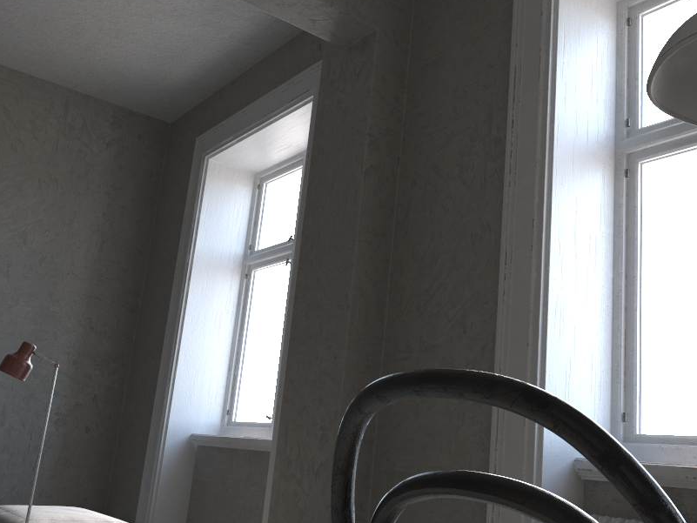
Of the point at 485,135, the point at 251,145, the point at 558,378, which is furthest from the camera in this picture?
the point at 251,145

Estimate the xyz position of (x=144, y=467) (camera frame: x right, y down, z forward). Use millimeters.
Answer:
(-1312, 1332, 5052)

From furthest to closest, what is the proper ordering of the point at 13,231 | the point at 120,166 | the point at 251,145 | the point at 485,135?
1. the point at 120,166
2. the point at 13,231
3. the point at 251,145
4. the point at 485,135

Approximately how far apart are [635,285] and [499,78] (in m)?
0.99

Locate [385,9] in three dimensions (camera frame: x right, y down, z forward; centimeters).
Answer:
(18, -119, 363)

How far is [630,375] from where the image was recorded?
2.75 m

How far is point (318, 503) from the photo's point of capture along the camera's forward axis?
3.13 metres

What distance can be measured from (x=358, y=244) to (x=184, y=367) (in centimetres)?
223

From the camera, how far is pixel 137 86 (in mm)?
5676

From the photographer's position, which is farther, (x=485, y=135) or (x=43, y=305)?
(x=43, y=305)

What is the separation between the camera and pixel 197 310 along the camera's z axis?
17.1 ft

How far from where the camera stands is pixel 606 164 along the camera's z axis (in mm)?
2943

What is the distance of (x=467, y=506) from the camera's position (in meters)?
2.72

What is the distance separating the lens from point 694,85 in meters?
1.30

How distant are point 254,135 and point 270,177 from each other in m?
0.60

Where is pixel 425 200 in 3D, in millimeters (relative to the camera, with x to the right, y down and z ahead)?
(332, -264, 3325)

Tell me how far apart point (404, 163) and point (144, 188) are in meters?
3.13

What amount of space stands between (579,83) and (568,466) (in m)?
1.43

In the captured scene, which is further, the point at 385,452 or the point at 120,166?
the point at 120,166

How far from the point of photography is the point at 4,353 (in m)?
5.31

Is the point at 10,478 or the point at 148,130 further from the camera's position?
the point at 148,130

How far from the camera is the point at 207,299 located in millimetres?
5268

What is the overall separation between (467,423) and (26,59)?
4.24 meters
